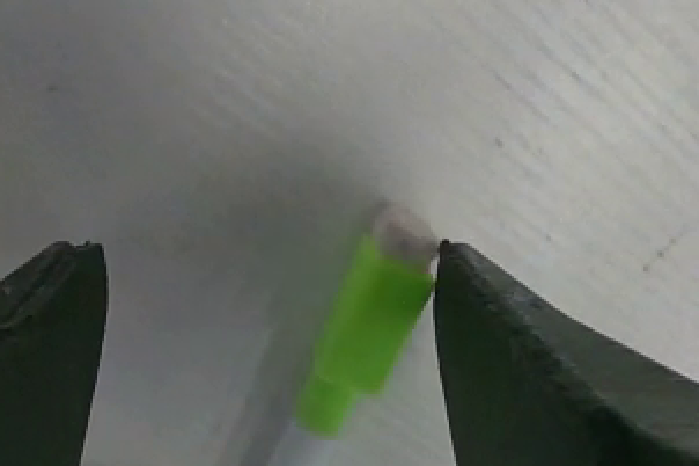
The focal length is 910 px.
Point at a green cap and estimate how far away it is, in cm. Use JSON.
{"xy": [385, 293], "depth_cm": 15.1}
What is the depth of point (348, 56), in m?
0.15
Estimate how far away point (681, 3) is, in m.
0.15
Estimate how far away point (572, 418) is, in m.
0.08
